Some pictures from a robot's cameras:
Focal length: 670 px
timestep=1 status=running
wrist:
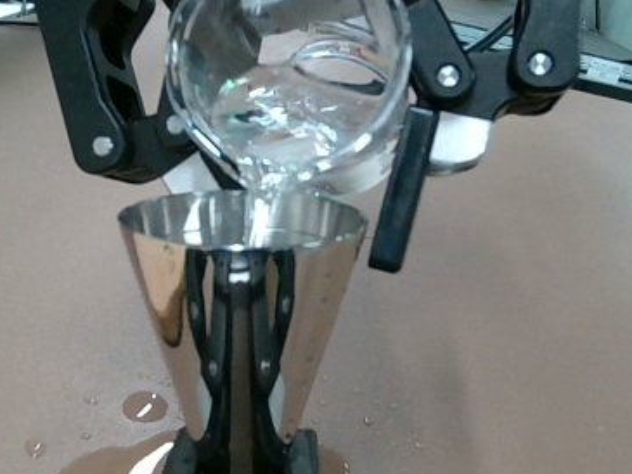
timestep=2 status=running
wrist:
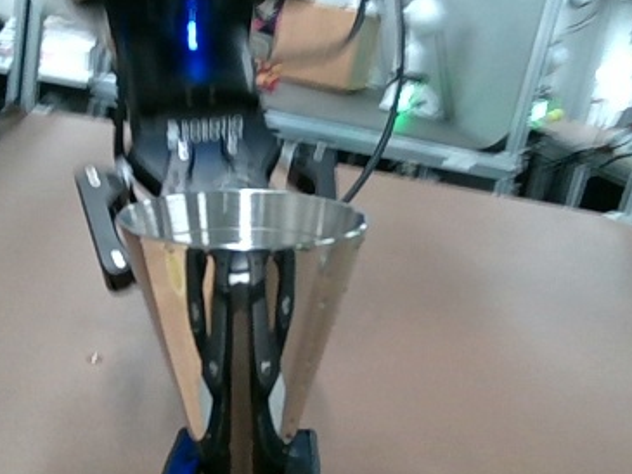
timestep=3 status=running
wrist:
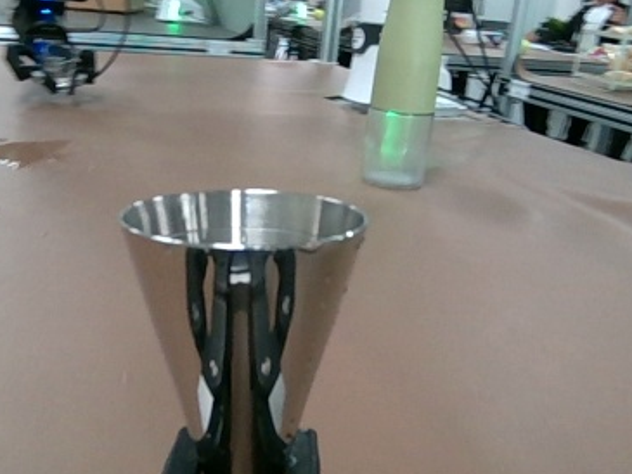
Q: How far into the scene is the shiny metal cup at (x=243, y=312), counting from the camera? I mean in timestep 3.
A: Around 11.3cm
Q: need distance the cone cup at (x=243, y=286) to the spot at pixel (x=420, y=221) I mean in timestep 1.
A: Around 38.9cm
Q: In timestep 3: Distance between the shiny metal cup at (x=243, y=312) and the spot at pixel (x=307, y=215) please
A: Around 4.7cm
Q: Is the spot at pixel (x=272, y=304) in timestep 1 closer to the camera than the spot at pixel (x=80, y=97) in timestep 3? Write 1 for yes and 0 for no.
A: 1
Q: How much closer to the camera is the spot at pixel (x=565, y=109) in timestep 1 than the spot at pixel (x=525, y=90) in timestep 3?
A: 102.3cm
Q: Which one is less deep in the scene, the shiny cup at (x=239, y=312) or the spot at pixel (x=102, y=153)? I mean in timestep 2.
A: The shiny cup at (x=239, y=312)
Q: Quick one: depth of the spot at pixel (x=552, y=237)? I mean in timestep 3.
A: Around 63.7cm
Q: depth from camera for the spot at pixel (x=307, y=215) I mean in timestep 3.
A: Around 15.6cm
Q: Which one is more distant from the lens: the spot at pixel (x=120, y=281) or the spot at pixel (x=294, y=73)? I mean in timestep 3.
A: The spot at pixel (x=294, y=73)
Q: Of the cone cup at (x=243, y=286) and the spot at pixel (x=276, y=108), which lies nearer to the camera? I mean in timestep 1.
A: The cone cup at (x=243, y=286)
